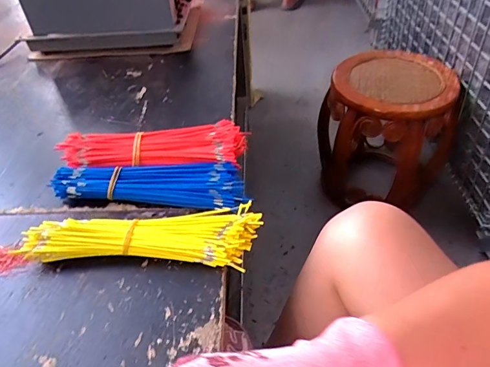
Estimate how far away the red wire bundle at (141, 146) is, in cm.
58.0
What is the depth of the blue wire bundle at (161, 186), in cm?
53.1
